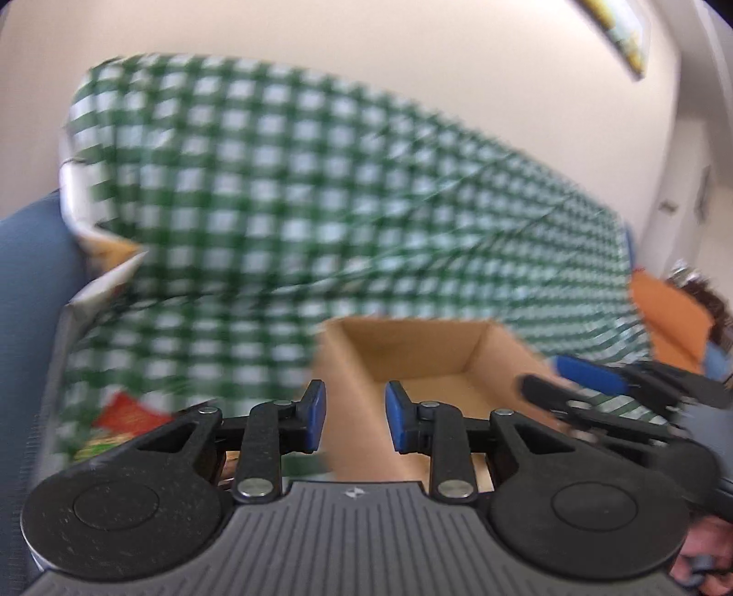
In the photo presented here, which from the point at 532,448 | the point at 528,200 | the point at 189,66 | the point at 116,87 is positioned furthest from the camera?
the point at 528,200

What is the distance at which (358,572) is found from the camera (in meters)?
0.04

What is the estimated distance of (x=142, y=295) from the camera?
47.6cm

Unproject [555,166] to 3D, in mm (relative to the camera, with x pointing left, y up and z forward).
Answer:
(-691, 487, 972)

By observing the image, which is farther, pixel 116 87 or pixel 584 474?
pixel 116 87

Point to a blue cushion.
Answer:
[28,298]

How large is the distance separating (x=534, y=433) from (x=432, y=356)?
15.73 inches

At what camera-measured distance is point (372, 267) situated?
617 mm

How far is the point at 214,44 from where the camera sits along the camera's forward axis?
49.9 centimetres

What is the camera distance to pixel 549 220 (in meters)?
0.84

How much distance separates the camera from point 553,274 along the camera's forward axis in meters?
0.88

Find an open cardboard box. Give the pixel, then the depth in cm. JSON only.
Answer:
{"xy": [426, 362], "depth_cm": 47.7}

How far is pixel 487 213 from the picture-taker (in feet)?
2.37

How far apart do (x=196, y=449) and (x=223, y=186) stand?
1.558ft

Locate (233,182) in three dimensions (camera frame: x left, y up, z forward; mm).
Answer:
(188, 188, 471)

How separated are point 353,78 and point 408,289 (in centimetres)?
49.0

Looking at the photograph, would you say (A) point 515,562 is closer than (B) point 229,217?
Yes

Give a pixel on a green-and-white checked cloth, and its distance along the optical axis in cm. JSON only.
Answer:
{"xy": [284, 193], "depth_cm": 52.1}

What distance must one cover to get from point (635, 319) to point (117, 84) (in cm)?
161.3

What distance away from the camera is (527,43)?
2.346 ft
